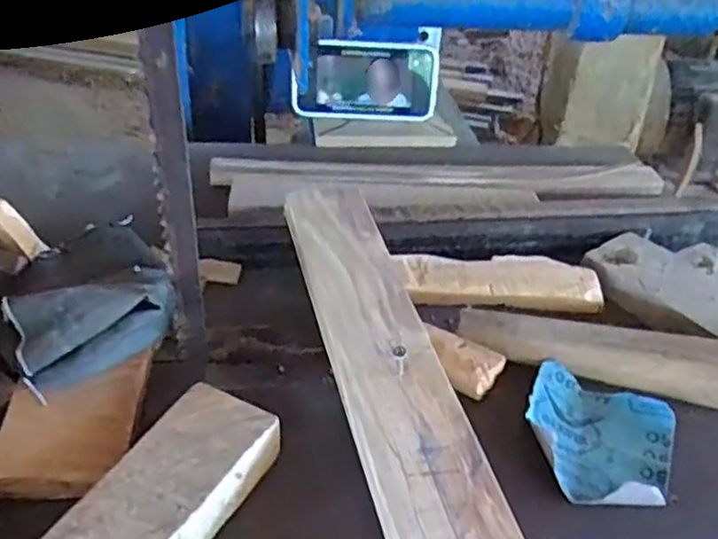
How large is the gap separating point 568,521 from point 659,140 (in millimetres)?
1231

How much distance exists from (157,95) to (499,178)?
406mm

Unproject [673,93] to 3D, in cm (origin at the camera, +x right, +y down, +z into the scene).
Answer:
(64.7, -36.2, 142.4)

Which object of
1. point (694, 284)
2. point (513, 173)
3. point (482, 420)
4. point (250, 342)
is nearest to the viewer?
point (482, 420)

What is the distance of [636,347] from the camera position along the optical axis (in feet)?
1.470

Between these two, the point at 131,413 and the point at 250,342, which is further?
the point at 250,342

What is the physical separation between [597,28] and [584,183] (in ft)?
1.097

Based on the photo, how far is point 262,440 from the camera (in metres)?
0.367

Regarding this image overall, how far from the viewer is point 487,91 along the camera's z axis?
2.644m

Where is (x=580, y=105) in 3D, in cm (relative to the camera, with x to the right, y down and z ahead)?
(39.9, -29.5, 124.7)

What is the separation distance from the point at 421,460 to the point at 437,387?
51 millimetres

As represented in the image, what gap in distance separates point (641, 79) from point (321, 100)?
2.385ft

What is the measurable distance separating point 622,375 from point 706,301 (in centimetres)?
11.1

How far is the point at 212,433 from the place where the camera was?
0.365 m

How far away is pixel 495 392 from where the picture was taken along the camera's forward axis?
441 mm

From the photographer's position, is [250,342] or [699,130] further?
[699,130]

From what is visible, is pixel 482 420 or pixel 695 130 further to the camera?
pixel 695 130

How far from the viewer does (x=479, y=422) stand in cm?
42.7

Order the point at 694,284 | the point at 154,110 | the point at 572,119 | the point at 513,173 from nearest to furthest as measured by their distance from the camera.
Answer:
the point at 154,110 < the point at 694,284 < the point at 513,173 < the point at 572,119

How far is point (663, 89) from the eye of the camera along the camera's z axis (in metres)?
1.391

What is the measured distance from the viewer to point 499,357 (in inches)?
17.67

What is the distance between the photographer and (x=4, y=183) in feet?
2.016

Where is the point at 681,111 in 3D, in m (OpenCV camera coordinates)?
(0.664, -0.326, 1.425)
